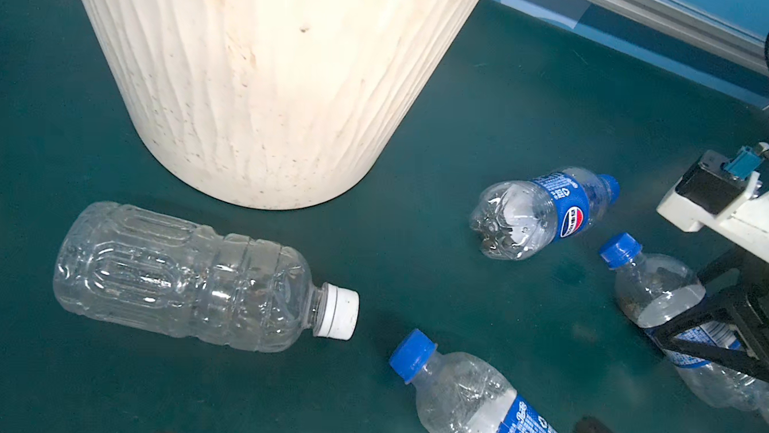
Q1. What is the depth gap between the gripper fingertips and the white cap located at x=340, y=300, along the approach direction only? Tell me briefly.
A1. Roughly 4.9 inches ahead of the tips.

Q2. Left or right: where is the white cap located at x=340, y=300 relative to the jaws? Tell me briefly.
A2. That's left.

